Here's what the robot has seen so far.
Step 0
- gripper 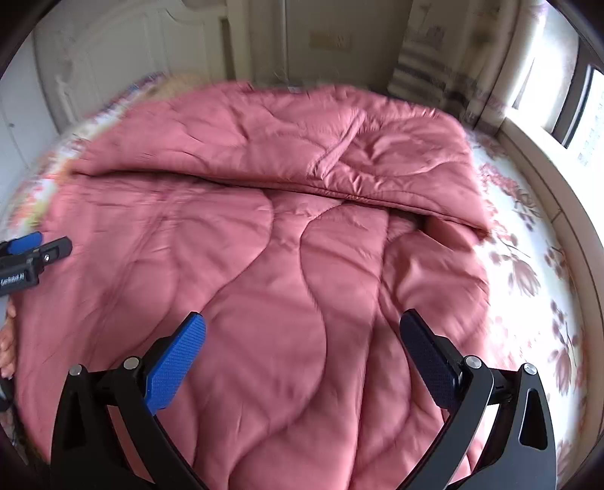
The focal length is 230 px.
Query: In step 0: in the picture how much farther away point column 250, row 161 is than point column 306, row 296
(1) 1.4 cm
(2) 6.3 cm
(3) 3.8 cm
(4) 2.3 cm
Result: 3
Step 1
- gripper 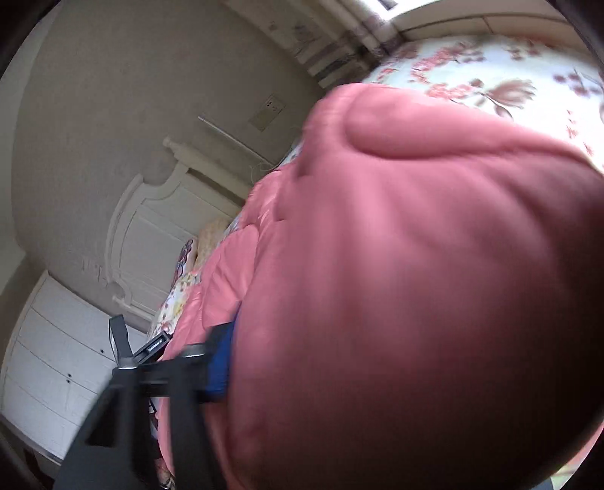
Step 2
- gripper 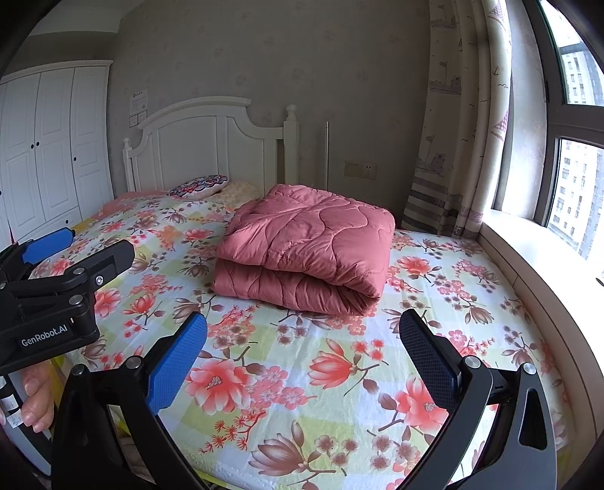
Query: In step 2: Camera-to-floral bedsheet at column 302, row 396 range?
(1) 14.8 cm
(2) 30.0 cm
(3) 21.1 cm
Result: 3
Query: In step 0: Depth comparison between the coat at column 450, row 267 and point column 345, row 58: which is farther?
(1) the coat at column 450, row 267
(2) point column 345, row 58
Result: 2
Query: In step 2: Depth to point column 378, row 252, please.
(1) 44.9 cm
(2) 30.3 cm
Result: 2
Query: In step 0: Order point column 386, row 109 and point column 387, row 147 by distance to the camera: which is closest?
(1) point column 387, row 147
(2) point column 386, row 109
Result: 1
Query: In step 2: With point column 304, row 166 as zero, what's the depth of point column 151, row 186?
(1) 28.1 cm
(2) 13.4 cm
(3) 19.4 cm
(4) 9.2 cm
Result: 1
